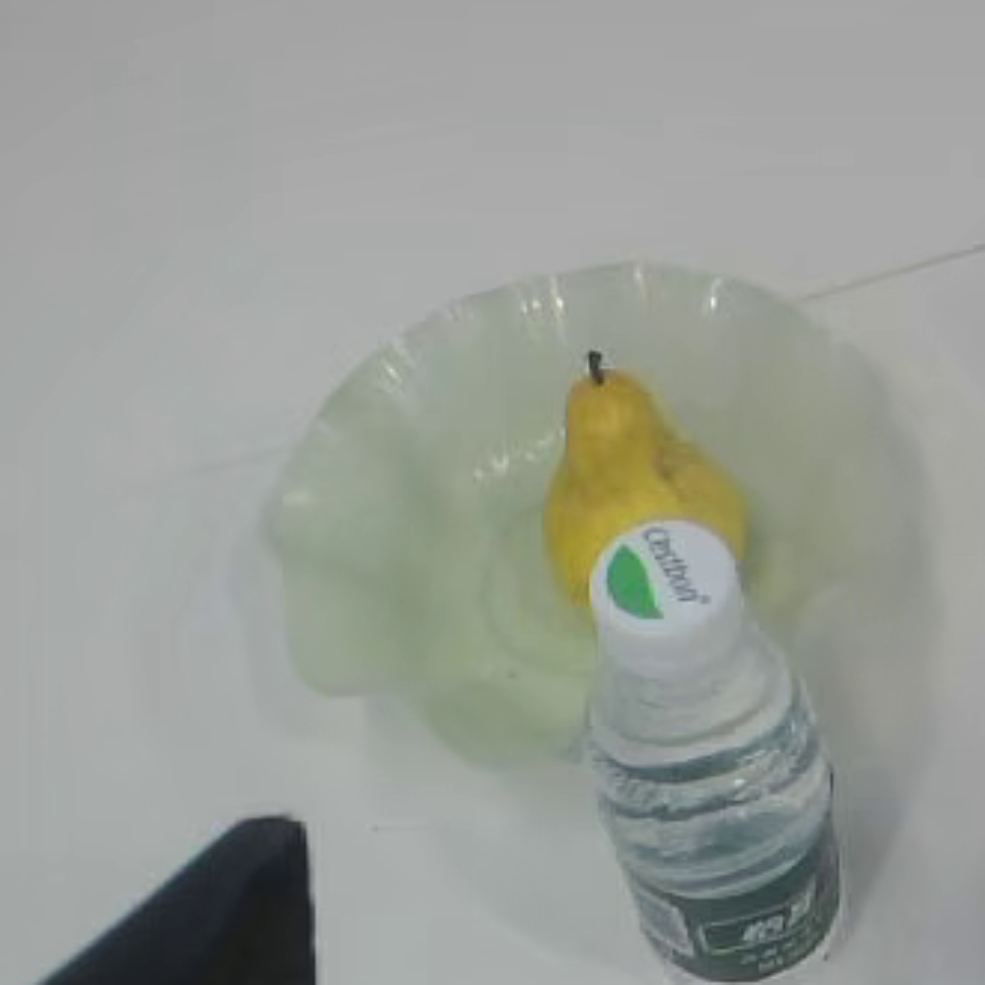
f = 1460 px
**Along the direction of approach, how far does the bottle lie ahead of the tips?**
189 millimeters from the fingertips.

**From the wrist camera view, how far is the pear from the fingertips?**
I estimate 357 millimeters.

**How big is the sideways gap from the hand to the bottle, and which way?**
6 millimeters to the right, roughly.

